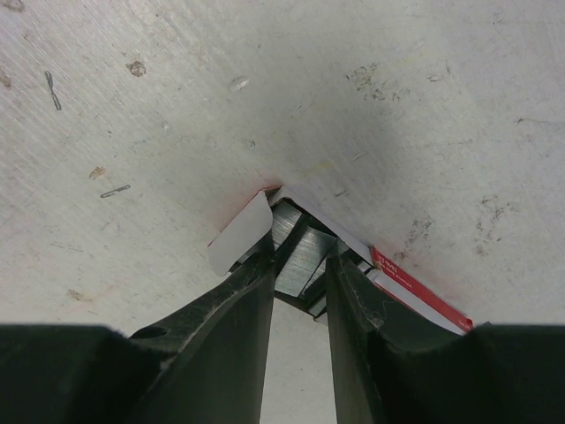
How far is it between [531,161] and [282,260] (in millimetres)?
102

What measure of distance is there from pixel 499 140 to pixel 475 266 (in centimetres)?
5.9

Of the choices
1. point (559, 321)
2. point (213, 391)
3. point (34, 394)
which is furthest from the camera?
point (559, 321)

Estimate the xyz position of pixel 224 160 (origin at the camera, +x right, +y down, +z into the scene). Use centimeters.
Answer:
(-2.1, -1.9, 14.1)

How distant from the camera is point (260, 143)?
137 mm

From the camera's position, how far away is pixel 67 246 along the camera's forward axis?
0.537ft

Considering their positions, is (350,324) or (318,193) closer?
(350,324)

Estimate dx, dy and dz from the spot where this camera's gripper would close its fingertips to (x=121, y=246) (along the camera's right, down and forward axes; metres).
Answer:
(-0.073, -0.004, 0.013)

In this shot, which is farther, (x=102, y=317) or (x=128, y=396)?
(x=102, y=317)

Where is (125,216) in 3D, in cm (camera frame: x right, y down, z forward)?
(-6.2, 0.2, 15.5)

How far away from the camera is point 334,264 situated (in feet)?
0.40

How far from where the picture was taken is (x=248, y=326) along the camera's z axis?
0.09 meters

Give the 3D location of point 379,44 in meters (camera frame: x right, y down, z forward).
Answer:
(0.031, -0.053, 0.119)

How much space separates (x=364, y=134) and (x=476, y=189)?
0.05 metres

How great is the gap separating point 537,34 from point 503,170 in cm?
4.7

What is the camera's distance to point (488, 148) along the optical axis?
0.14 metres

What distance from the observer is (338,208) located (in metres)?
0.15

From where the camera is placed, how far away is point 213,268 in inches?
6.22

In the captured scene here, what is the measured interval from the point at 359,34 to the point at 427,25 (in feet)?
0.07

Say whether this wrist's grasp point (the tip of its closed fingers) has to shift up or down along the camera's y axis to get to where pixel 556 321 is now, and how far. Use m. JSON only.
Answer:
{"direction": "down", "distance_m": 0.037}

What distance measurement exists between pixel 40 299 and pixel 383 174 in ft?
0.53

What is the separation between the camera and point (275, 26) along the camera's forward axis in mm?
117

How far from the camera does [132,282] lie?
173 millimetres

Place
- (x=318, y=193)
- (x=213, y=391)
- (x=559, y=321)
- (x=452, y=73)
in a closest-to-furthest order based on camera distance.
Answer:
(x=213, y=391) → (x=452, y=73) → (x=318, y=193) → (x=559, y=321)

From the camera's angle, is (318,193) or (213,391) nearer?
(213,391)

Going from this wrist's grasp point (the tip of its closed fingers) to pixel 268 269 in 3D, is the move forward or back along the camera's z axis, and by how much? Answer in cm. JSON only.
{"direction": "back", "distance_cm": 1.8}

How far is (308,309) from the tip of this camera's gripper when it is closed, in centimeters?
3.0
